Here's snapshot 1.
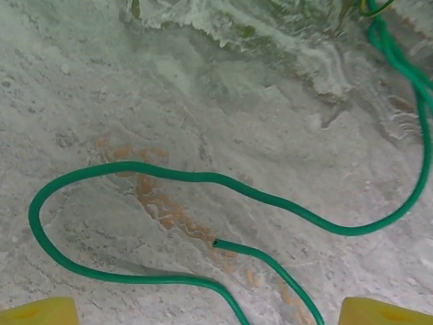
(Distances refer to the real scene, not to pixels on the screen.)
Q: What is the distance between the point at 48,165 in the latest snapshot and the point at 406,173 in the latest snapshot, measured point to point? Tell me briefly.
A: Best guess: 6.1 inches.
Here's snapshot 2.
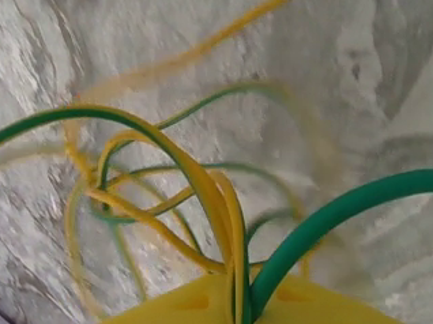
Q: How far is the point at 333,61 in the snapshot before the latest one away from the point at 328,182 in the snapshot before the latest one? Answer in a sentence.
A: It's about 2.1 inches.
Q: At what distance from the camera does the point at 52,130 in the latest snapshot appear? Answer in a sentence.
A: That's 7.2 inches.
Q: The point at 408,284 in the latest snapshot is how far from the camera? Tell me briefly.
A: Roughly 4.9 inches.
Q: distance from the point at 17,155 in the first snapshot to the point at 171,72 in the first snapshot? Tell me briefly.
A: Estimated: 2.5 inches.
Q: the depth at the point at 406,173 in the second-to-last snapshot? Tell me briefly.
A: About 6.7 inches.
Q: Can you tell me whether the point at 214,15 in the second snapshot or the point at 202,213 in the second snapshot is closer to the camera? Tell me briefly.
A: the point at 214,15 in the second snapshot
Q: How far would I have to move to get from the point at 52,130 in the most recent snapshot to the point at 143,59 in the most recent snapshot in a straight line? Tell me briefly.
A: Roughly 2.3 inches.
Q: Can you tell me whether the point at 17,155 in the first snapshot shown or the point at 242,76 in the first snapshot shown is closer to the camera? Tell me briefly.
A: The point at 17,155 in the first snapshot shown.
